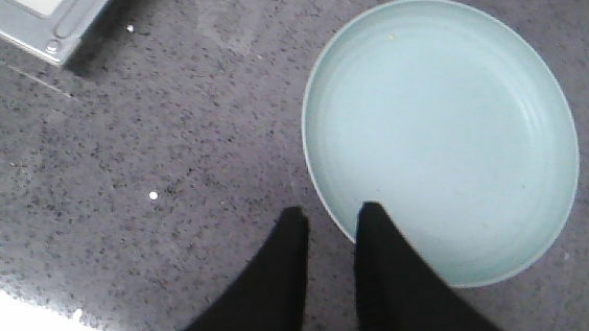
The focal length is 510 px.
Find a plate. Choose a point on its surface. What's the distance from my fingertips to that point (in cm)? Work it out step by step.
Where the fingertips would meet: at (341, 242), depth ≈ 11.7 cm
Plate: at (437, 119), depth ≈ 37.0 cm
Forward = object depth - fingertip depth = 37.0 - 11.7 = 25.3 cm
Right of the fingertips ≈ 7.1 cm
Down from the fingertips ≈ -2.0 cm
Total distance = sqrt(forward^2 + right^2 + down^2) = sqrt(25.3^2 + 7.1^2 + (-2.0)^2) = 26.4 cm
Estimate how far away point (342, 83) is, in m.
0.356
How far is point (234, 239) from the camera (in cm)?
30.8
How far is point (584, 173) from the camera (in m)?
0.396
